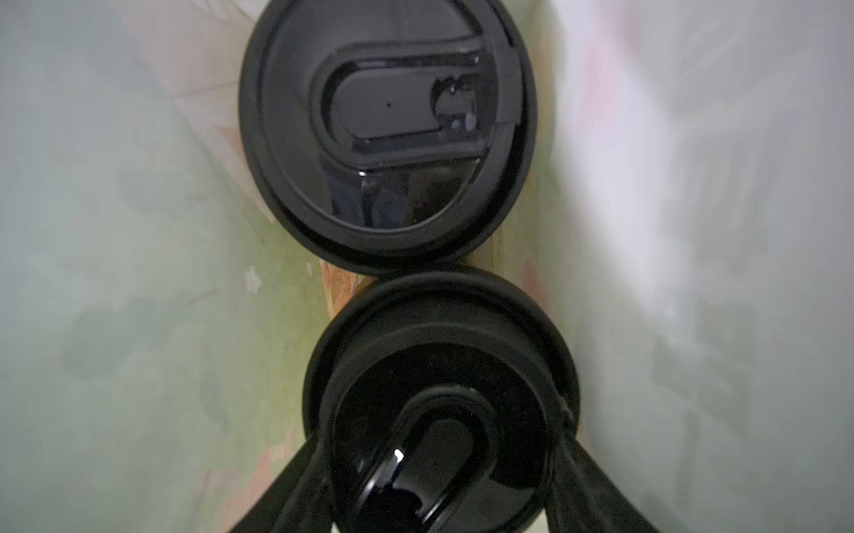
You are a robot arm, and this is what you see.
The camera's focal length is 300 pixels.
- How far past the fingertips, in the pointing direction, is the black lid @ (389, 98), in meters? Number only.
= 0.027
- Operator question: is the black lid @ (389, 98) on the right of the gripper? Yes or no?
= no
